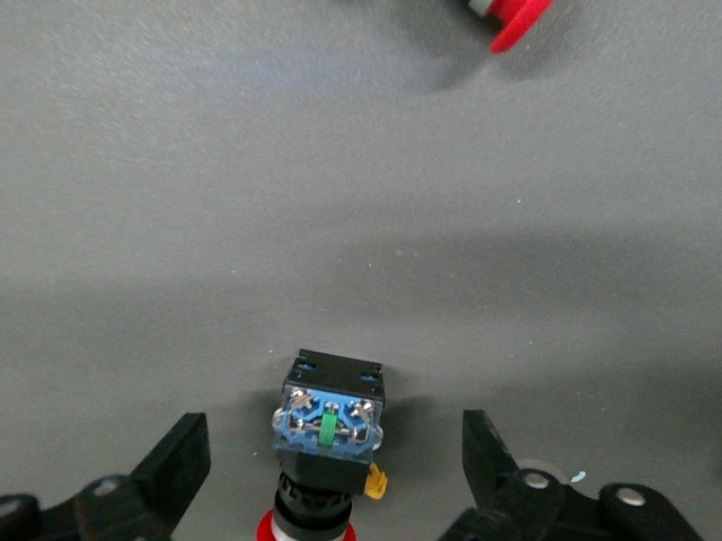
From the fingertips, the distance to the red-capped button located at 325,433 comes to 0.8 inches.
